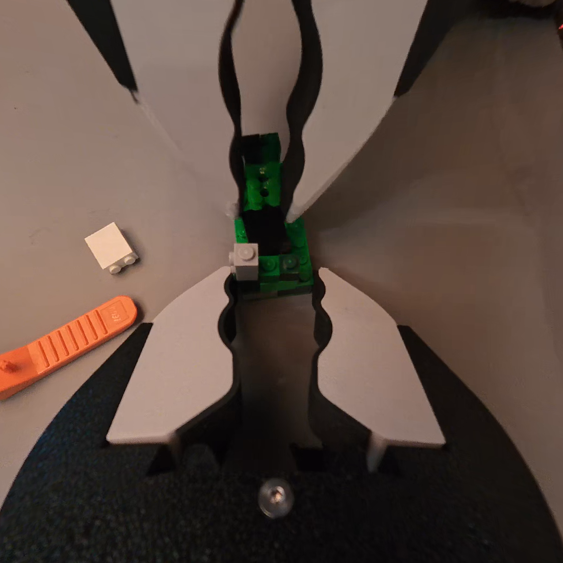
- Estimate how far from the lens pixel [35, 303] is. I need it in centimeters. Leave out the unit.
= 13.8
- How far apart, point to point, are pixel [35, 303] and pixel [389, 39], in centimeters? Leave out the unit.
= 17.2
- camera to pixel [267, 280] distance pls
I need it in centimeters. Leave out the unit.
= 11.6
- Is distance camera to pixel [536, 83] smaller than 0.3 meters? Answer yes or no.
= yes
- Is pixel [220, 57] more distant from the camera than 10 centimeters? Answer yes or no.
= no
